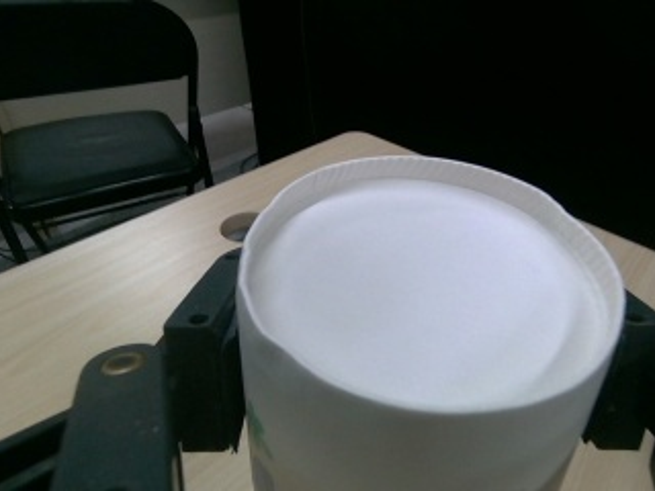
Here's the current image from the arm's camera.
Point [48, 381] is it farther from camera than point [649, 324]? Yep.
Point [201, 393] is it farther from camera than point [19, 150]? Nope.
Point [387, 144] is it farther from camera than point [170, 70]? Nope.
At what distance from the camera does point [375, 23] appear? 110.9 centimeters.
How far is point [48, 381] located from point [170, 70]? 76.9 centimeters.
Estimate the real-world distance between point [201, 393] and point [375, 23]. 119.6 centimeters.
